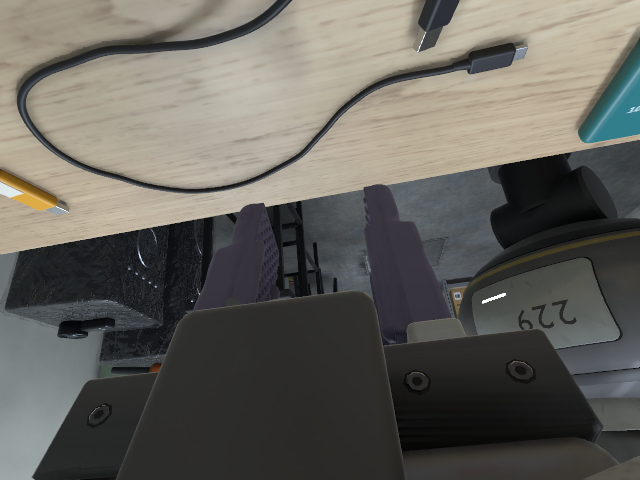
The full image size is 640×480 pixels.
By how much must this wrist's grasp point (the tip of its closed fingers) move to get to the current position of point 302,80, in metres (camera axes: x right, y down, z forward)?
(-0.009, -0.083, 0.052)

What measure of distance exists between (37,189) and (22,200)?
0.015m

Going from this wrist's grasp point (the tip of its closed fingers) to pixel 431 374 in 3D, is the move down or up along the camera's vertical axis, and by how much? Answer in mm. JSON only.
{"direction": "down", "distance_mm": 32}

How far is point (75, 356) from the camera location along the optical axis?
1.815 metres

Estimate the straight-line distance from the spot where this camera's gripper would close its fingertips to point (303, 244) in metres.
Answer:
1.632

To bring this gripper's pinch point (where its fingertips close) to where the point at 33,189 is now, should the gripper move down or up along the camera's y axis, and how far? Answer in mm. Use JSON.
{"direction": "up", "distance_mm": 30}

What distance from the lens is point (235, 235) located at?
0.442 feet

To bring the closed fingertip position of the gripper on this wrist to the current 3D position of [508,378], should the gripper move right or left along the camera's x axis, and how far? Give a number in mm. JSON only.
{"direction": "right", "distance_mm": 33}

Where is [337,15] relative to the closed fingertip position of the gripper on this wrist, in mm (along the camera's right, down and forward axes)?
(9, -100, 19)

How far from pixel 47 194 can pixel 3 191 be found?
2.6 cm

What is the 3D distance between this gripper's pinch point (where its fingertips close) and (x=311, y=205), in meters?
1.966

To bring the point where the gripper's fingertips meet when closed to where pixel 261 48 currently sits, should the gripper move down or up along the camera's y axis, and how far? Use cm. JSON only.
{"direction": "up", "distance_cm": 9.1}

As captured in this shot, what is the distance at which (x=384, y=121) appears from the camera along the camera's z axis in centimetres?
24.7

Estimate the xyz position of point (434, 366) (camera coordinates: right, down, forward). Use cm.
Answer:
(2.1, 2.3, 6.7)

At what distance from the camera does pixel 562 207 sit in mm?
512

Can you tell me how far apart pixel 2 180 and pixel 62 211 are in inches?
1.97

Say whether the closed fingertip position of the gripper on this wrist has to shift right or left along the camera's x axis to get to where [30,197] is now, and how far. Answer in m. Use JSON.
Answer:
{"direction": "left", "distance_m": 0.216}

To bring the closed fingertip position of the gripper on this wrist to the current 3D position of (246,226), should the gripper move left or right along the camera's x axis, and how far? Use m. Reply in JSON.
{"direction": "left", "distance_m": 0.027}

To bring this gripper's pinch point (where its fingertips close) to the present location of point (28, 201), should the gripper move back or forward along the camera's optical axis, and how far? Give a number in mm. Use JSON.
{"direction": "forward", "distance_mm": 121}

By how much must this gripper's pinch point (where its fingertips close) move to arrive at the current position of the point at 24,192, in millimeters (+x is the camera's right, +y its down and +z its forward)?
(-216, -27, 111)
